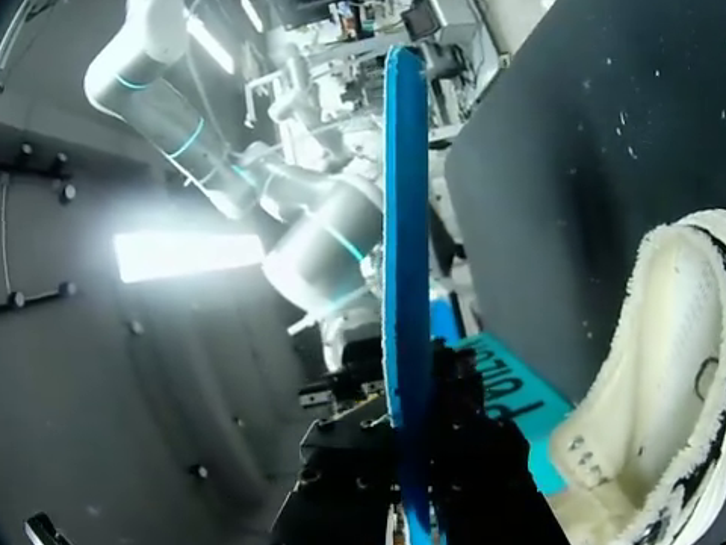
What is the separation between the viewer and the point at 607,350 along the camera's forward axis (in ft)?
0.679

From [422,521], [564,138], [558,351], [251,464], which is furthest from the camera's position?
[251,464]

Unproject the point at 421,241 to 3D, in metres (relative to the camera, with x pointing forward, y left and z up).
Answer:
(0.078, -0.014, 0.008)

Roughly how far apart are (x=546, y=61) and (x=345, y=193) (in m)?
0.265

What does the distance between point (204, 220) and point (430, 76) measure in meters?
2.763

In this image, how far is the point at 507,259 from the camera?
1.376 ft

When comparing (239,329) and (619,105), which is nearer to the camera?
(619,105)

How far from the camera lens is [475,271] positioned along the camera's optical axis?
2.063 ft

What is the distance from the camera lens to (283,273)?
0.376m

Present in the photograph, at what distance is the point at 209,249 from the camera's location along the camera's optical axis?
2431mm

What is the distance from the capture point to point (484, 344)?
0.595 metres

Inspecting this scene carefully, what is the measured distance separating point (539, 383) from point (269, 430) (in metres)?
4.194

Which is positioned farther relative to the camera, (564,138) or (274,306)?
(274,306)

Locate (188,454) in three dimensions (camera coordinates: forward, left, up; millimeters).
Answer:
(2300, 1703, -1642)

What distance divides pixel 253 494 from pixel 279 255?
3.794m

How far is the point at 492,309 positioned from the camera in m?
0.569

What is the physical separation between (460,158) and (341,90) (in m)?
3.680

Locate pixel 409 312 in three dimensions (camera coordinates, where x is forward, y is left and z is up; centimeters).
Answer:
(7.9, -1.2, -1.0)

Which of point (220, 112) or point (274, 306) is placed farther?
point (274, 306)

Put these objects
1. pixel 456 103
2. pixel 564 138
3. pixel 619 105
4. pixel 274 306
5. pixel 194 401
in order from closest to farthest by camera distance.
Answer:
1. pixel 619 105
2. pixel 564 138
3. pixel 456 103
4. pixel 194 401
5. pixel 274 306

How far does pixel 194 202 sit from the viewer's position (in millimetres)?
3125

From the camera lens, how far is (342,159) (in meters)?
1.451

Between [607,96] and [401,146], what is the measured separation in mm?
168
